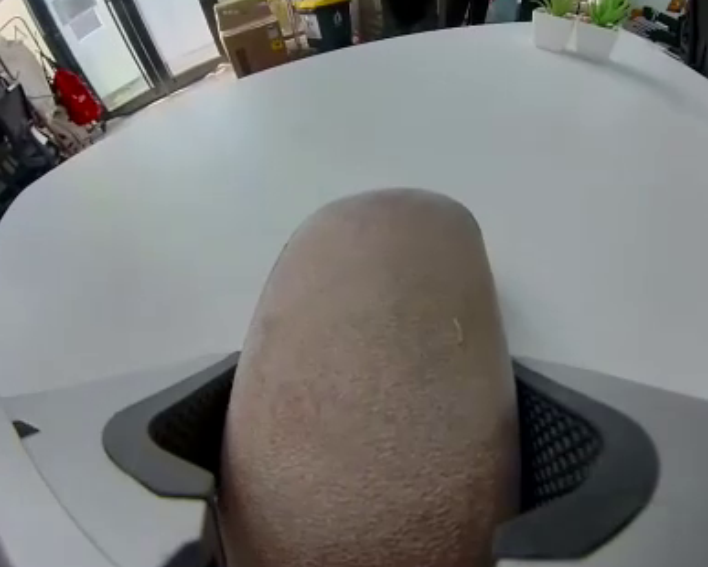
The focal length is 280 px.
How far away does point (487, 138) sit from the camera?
0.16m

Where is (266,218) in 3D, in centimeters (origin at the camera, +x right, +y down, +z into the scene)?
(-5.2, -3.7, 15.6)

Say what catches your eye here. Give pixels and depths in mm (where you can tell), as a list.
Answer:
- glasses case (372, 425)
- small white planter (586, 26): 158 mm

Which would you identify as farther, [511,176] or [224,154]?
[224,154]

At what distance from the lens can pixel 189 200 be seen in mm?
177

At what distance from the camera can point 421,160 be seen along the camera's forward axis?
157 millimetres

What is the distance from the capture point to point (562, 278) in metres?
0.11

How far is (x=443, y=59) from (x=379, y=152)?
17.0 cm

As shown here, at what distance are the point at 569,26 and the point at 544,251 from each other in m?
0.30

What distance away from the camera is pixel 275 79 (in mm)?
245

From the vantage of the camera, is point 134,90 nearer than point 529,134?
No

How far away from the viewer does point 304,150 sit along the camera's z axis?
18.0cm

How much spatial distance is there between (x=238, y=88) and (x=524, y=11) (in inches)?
178.80

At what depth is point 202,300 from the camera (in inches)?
5.42

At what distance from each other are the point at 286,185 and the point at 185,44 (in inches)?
128.60

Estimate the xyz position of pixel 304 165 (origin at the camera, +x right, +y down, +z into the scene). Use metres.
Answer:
(-0.034, -0.078, 0.173)

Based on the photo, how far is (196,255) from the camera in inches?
6.00
